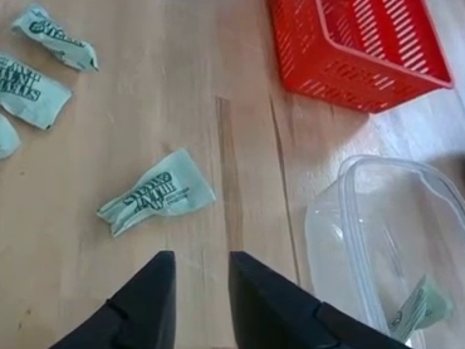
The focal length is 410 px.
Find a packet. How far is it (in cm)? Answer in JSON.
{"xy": [420, 305], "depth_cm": 23.2}
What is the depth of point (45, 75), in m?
0.223
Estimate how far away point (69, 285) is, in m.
0.184
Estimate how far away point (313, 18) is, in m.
0.255
